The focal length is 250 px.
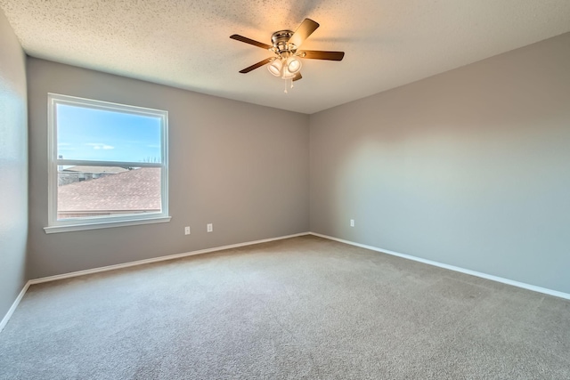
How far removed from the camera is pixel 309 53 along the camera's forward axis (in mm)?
2166

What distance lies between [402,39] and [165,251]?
383cm

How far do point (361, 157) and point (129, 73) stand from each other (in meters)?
3.49

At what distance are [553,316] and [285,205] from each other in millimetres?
3629

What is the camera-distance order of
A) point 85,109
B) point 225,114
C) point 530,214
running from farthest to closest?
point 225,114
point 85,109
point 530,214

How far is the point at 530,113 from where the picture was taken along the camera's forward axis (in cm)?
256

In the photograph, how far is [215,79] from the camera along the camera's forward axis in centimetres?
331

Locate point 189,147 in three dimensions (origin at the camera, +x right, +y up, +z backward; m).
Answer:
(-1.42, 0.63, -3.74)

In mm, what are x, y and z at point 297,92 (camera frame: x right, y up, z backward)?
(182, 1485, -3826)

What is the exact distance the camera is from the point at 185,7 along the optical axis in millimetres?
1947

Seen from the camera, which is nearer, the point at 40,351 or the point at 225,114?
the point at 40,351

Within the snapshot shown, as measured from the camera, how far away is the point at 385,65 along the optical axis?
2.95 metres

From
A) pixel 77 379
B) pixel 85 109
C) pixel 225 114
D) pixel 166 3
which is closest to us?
pixel 77 379

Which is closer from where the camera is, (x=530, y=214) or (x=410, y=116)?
(x=530, y=214)

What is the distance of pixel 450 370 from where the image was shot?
1474 millimetres

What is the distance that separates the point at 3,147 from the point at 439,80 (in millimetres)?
4477

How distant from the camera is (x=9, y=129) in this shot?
2.10 metres

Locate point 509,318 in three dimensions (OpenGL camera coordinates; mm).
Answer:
(1818, -1037, -2041)

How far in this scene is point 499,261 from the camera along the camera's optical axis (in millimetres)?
2791

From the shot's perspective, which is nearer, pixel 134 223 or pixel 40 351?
pixel 40 351

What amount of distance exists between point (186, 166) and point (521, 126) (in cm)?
408

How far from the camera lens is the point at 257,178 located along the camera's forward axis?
4477 millimetres

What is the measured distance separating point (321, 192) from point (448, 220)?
88.4 inches
